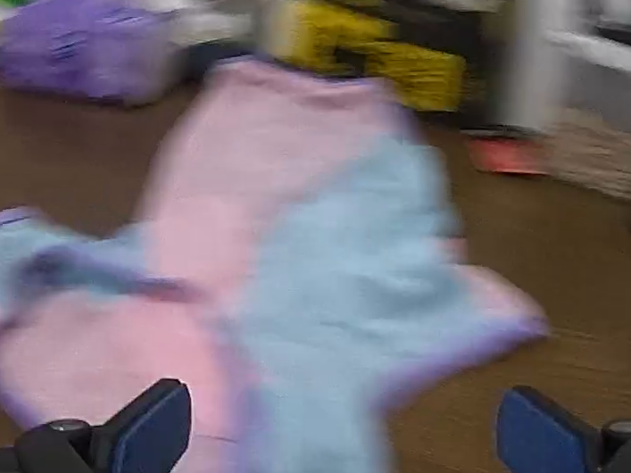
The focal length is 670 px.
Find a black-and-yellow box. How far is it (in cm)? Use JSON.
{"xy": [442, 54], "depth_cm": 53.4}
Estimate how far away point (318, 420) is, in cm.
30.0
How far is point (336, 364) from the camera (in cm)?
33.4
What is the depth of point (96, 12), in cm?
49.5
